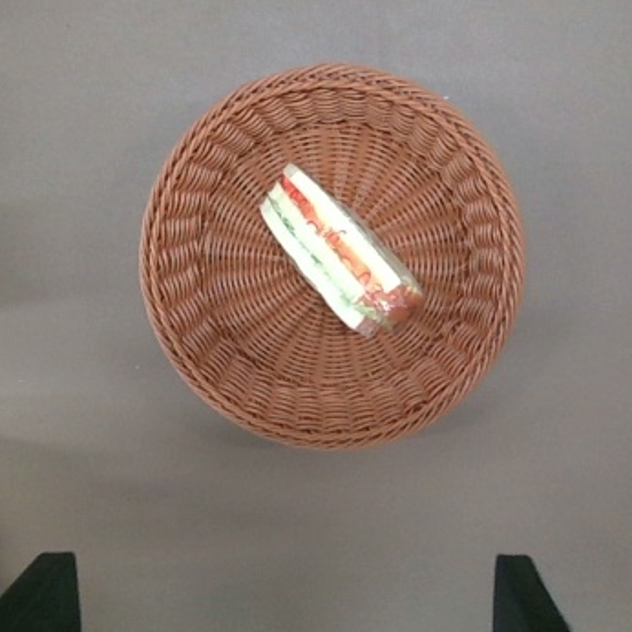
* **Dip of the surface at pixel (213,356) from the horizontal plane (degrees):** 56 degrees
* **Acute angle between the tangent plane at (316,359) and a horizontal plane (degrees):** 3 degrees
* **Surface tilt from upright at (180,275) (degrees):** 33 degrees
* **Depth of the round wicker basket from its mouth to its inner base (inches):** 2 inches
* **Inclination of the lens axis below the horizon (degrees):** 79 degrees
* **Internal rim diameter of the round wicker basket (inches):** 11 inches
